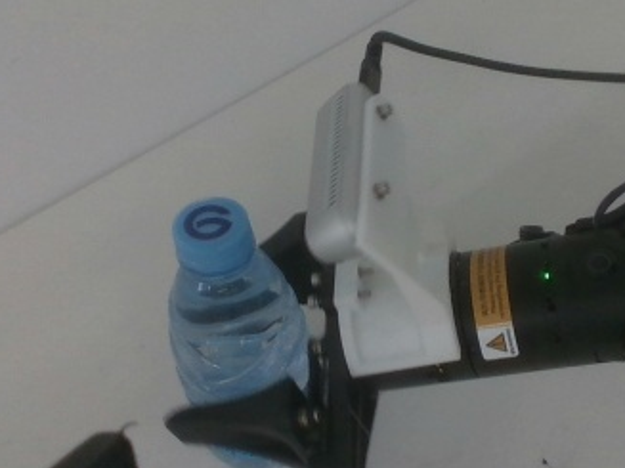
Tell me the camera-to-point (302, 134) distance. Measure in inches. 25.8 inches
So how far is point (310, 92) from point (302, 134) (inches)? 2.0 inches
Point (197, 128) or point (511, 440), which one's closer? Point (511, 440)
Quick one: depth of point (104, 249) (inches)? 23.4 inches
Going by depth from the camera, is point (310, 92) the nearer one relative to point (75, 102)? No
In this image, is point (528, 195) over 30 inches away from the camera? No
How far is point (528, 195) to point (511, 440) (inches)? 7.6 inches
